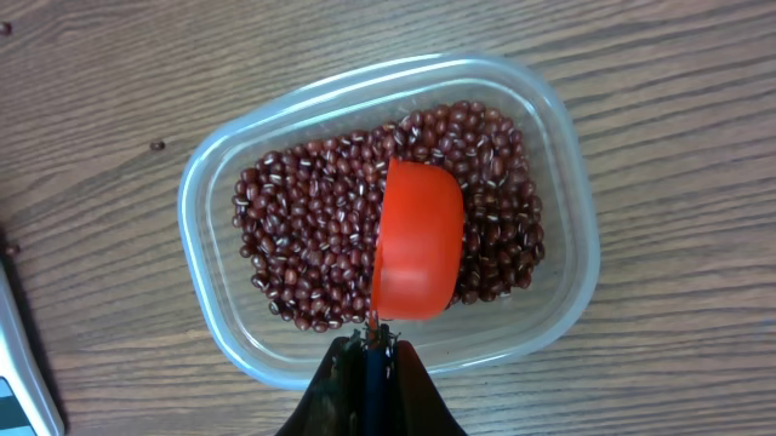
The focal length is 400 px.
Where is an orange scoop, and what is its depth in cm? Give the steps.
Location: (421, 222)
Opposite edges: (409, 318), (429, 166)
Apparent span = √((429 − 409)² + (318 − 166)²) = 153 px
Physical span ≈ 5.6 cm
Depth = focal length × physical span ÷ apparent span = 400 × 5.6 ÷ 153 = 14.6 cm
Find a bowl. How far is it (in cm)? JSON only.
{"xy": [321, 107], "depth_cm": 15.3}
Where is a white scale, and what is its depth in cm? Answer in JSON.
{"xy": [30, 418], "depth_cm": 25.7}
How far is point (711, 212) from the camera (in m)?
0.20
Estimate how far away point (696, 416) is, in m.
0.21
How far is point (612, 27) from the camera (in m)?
0.19
